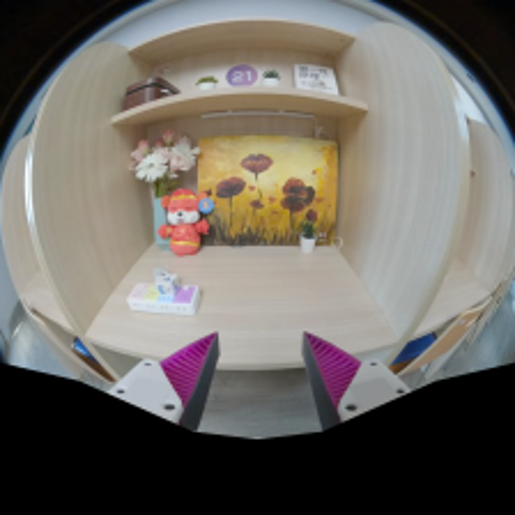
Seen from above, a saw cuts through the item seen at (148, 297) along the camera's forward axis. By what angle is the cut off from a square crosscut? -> 1 degree.
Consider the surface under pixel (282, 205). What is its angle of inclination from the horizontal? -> 80 degrees.
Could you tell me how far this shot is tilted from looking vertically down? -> 60 degrees.
